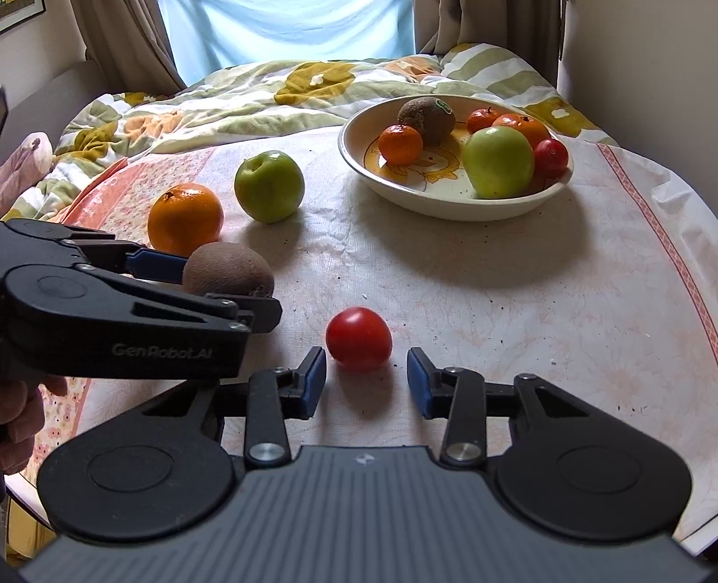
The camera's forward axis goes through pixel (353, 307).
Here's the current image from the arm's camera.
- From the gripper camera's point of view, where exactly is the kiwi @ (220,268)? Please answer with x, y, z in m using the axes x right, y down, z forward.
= (-0.074, -0.004, 0.164)
